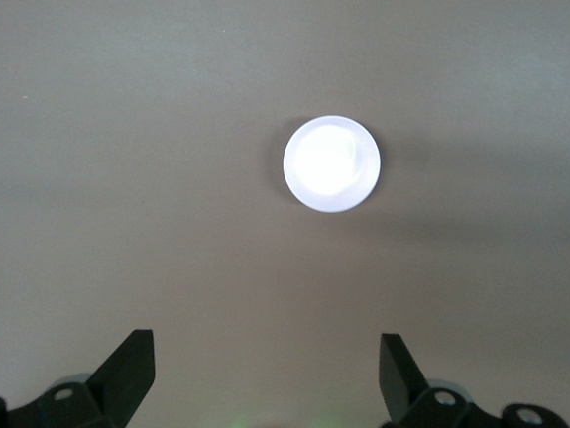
**Measure the straight-line distance from pixel <30, 4> to pixel <260, 347>.
A: 79.7 cm
B: 111.8 cm
C: 56.8 cm**
C

**Less than 70 cm between the lens and pixel <279, 190>?
A: No
B: Yes**
B

**At what distance from the camera does pixel <260, 347> appear?
A: 100.4 cm
B: 60.7 cm**
B

**Depth estimate for pixel <382, 163>, please.
A: 51.7 cm
B: 25.0 cm
C: 12.1 cm
D: 106.8 cm**
A

**How far is pixel <368, 122> from me, looking through this camera?
A: 13.0 cm
B: 50.3 cm
C: 25.6 cm**
B

